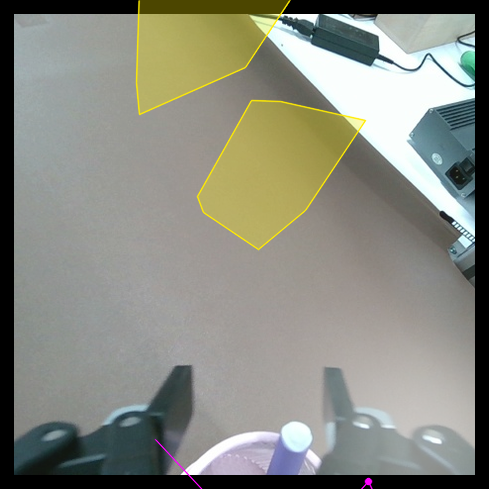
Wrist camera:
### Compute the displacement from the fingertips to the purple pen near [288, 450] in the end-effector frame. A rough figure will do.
Move the gripper 1 centimeter to the right, 2 centimeters down and 2 centimeters back.

